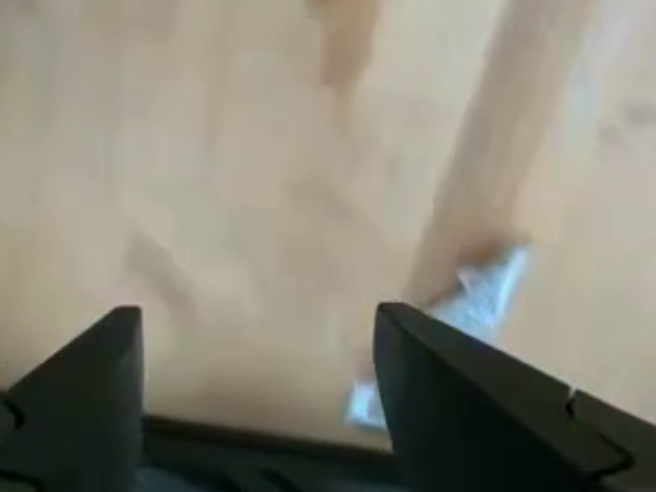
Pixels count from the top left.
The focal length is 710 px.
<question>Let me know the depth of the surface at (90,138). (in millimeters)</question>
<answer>From where the picture was taken, the surface at (90,138) is about 201 mm away.</answer>
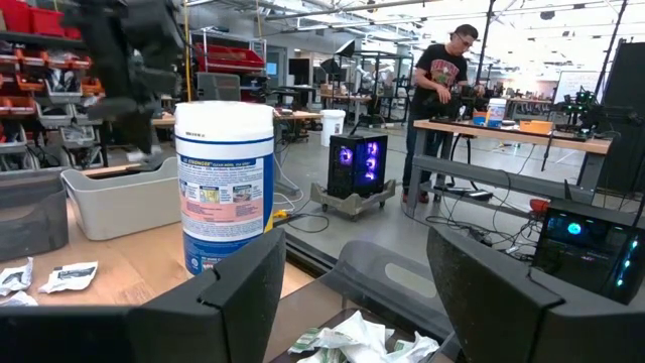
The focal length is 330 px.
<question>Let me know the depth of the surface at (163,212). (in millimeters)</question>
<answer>From where the picture was taken, the surface at (163,212) is about 553 mm away.</answer>
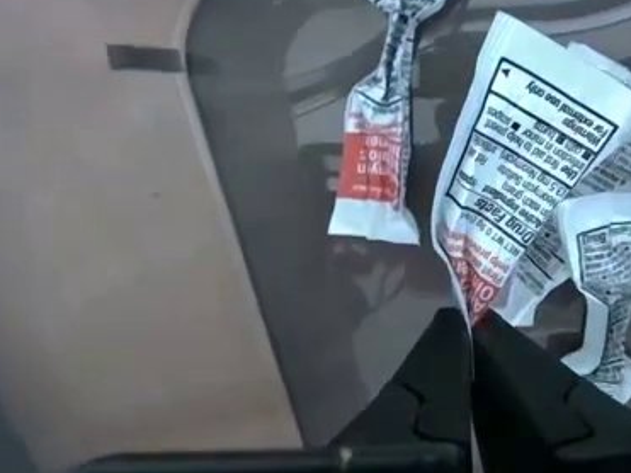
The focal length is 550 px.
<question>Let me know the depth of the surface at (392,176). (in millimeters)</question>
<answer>From where the picture was taken, the surface at (392,176) is about 120 mm away.</answer>
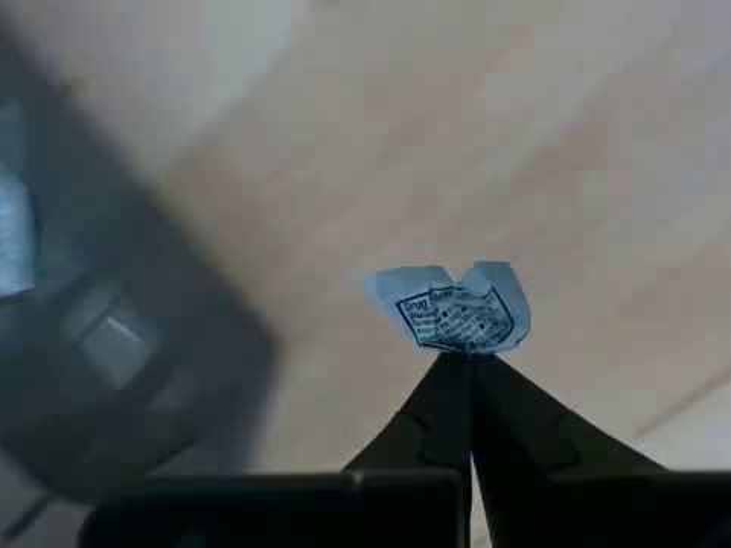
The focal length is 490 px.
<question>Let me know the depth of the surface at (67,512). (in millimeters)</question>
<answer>From where the picture was taken, the surface at (67,512) is about 220 mm away.</answer>
